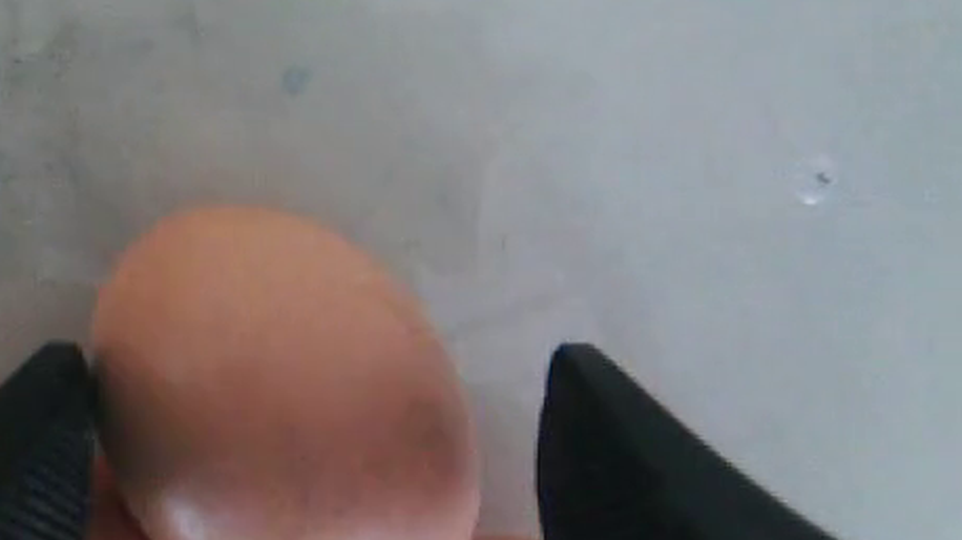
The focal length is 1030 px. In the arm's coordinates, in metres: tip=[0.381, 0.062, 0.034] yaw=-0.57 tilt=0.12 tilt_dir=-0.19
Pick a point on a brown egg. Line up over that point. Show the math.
Brown egg: at (282, 423)
Going straight down, the gripper lands at: (326, 416)
Error right in the image ~ -0.006 m
Error up in the image ~ 0.006 m
Image right, in the arm's axes = (cos(yaw), sin(yaw)) = (cos(-0.57), sin(-0.57)) = (0.842, -0.540)
Image up, in the arm's axes = (-sin(yaw), cos(yaw)) = (0.540, 0.842)
Move = error right * image right + error up * image up = -0.006 * (0.842, -0.540) + 0.006 * (0.540, 0.842) = (-0.002, 0.008) m
Goal = tip + move = (0.381, 0.062) + (-0.002, 0.008) = (0.379, 0.070) m
Distance to move = sqrt((-0.002)**2 + 0.008**2) = 0.008 m
Lined up to begin with (within 0.02 m)? 0.008 < 0.02, so yes
